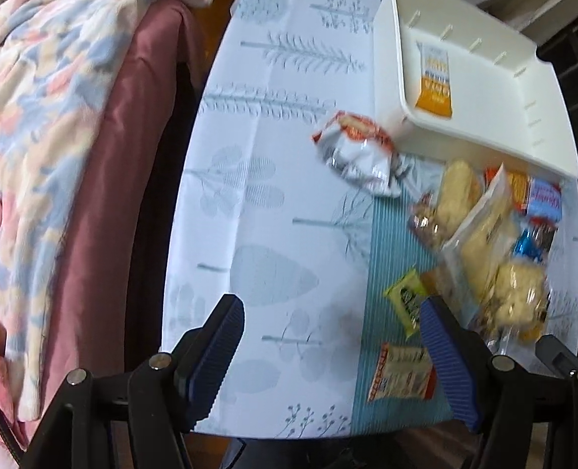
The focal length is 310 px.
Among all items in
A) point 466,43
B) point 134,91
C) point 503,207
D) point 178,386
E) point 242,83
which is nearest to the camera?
point 178,386

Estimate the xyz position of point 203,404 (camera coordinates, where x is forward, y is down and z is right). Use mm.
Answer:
(78, 49, -26)

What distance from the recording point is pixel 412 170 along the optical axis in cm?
34.4

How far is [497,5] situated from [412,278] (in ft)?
2.435

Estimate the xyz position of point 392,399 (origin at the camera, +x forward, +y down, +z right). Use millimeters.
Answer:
(304, 190, 111)

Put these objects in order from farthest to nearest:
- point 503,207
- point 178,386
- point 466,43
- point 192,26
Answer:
point 192,26 → point 466,43 → point 503,207 → point 178,386

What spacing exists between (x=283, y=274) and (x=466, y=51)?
0.460 meters

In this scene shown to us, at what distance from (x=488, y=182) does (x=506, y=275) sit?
12.7 centimetres

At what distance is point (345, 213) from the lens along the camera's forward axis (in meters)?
0.324

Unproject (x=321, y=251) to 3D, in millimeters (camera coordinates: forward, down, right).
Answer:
(315, 17, 32)

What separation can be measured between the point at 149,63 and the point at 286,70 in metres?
0.322

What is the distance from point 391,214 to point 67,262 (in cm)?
47.6

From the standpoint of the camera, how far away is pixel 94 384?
0.071m

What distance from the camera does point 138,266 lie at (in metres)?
0.864

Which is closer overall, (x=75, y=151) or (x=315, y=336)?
(x=315, y=336)

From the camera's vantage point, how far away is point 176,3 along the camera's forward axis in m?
0.481

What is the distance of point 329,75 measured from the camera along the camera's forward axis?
1.130 ft

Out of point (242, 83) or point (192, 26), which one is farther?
point (192, 26)

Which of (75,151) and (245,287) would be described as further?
(75,151)

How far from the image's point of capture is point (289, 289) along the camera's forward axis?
306mm

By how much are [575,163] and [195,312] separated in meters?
0.532

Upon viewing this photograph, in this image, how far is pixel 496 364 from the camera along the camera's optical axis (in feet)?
0.226

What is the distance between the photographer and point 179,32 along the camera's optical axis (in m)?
0.533
